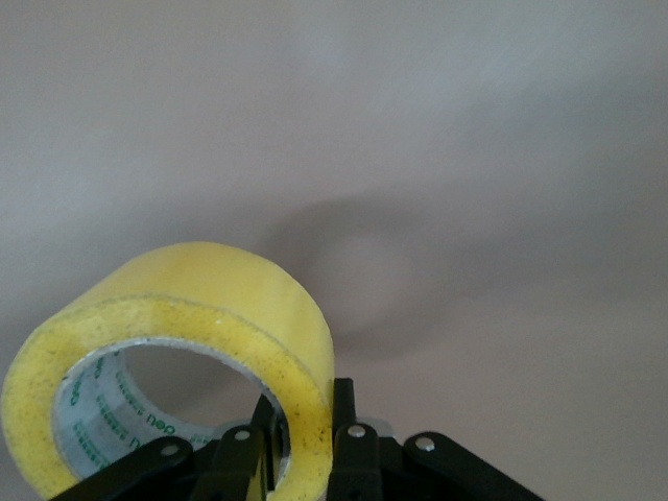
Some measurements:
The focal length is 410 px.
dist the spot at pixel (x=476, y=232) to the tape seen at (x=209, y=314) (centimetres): 20.9
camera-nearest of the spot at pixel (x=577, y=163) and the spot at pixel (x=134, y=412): spot at pixel (x=134, y=412)
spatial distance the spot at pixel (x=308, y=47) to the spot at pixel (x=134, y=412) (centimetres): 21.6
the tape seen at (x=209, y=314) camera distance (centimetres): 11.1
